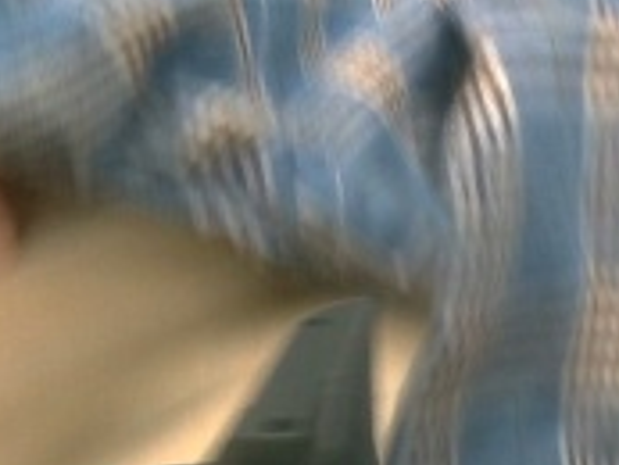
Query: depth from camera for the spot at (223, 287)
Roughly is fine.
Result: 16 centimeters
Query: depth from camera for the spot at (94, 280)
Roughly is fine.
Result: 16 centimeters
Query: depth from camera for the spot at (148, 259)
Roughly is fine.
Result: 16 centimeters
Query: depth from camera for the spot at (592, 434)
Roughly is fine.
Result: 11 centimeters
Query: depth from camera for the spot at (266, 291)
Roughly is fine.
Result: 15 centimeters
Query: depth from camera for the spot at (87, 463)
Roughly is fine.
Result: 14 centimeters
